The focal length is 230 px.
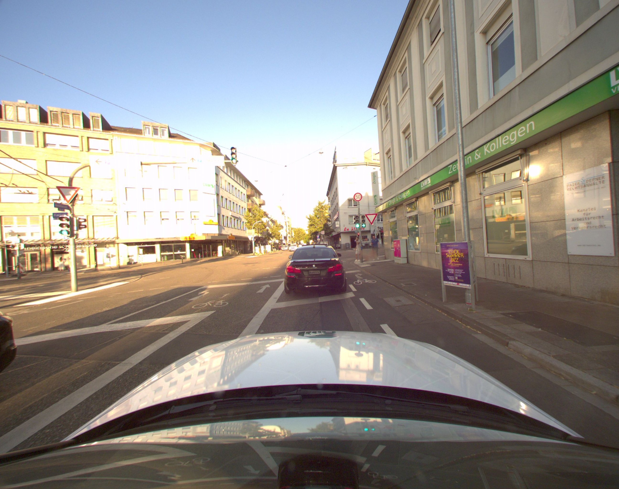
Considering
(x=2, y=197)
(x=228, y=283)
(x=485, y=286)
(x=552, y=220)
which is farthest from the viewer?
(x=2, y=197)

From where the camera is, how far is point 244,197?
50.5 m

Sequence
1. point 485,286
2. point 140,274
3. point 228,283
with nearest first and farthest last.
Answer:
point 485,286, point 228,283, point 140,274

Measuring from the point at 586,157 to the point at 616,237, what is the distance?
1475mm

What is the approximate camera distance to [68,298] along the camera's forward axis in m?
8.61

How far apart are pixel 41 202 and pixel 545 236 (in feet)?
137

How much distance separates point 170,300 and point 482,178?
988cm

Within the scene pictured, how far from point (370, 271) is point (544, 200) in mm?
6306

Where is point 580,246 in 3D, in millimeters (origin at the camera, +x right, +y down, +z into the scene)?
(5043, 66, 4386)

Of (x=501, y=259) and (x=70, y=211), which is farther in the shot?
(x=70, y=211)

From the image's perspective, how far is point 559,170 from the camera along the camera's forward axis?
15.4 feet

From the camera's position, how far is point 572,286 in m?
4.59

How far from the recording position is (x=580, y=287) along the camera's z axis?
4.44 meters

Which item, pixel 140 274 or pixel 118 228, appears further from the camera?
pixel 118 228

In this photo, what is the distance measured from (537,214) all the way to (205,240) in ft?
120

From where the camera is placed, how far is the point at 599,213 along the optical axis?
4.09 m

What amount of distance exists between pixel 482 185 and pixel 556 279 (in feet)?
10.2

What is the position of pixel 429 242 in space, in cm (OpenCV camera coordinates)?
(508, -3, 1013)

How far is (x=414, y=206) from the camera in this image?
12.4 m

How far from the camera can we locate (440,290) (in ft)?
19.4

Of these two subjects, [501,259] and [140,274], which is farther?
[140,274]

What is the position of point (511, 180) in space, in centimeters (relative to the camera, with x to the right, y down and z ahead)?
(497, -155, 582)

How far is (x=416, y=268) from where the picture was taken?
1018 cm
